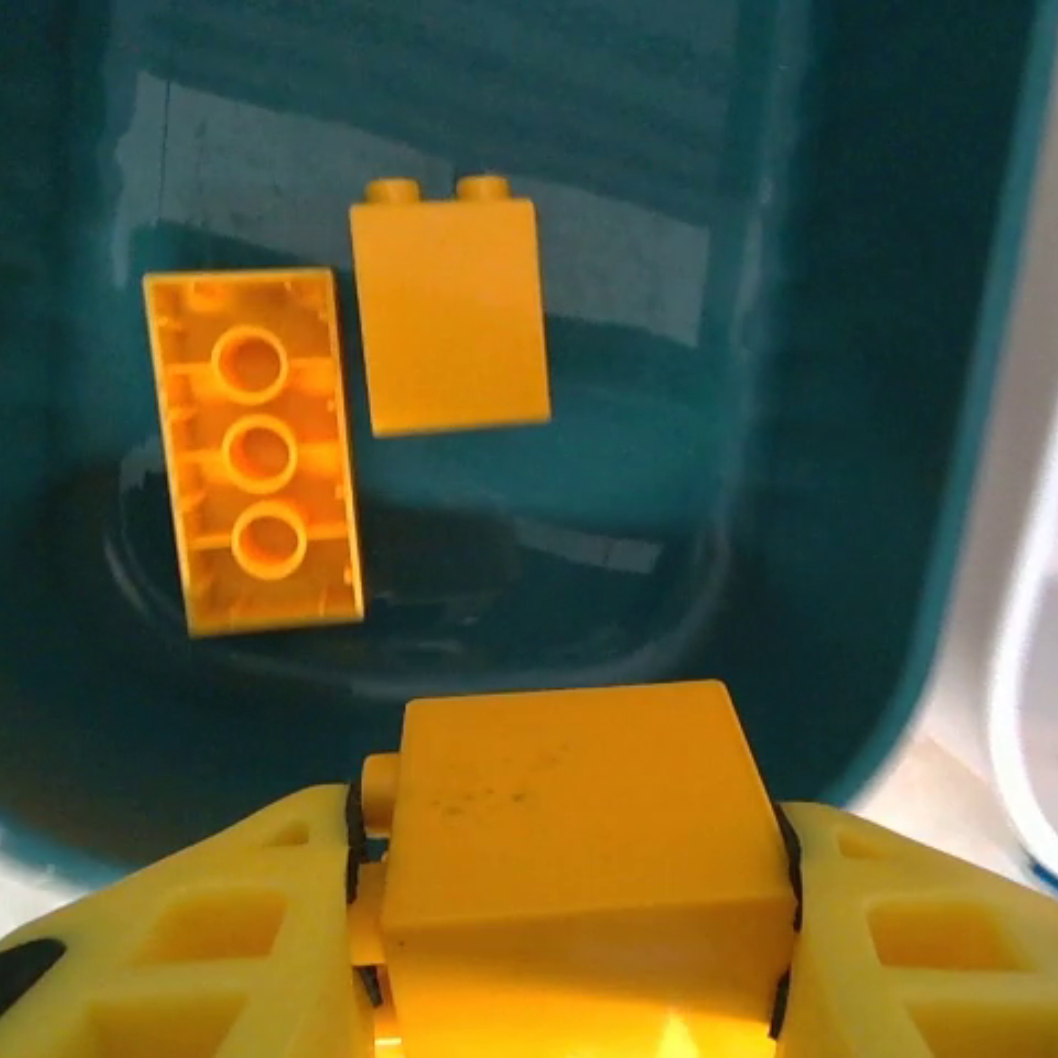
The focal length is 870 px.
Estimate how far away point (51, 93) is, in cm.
14.0
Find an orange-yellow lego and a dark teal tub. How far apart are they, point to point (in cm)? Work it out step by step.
Orange-yellow lego: at (245, 353), depth: about 15.4 cm
Dark teal tub: at (774, 186), depth: about 19.0 cm
Gap in the image plane: about 11.2 cm
Depth gap = 19.0 - 15.4 = 3.6 cm
Total distance = sqrt(gap in the image plane^2 + depth gap^2) = sqrt(11.2^2 + 3.6^2) = 11.8 cm
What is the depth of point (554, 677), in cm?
19.6
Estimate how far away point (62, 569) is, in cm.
15.8
